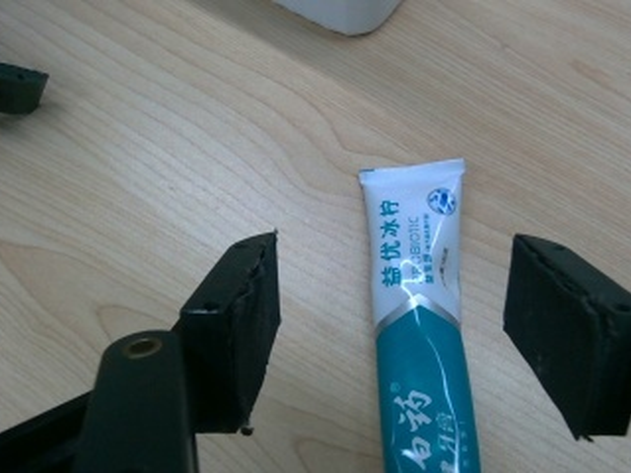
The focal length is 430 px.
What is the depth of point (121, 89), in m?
0.211
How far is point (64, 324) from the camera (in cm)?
17.3
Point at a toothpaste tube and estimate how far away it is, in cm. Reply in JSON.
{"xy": [413, 192], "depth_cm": 18.0}
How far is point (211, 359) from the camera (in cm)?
6.9
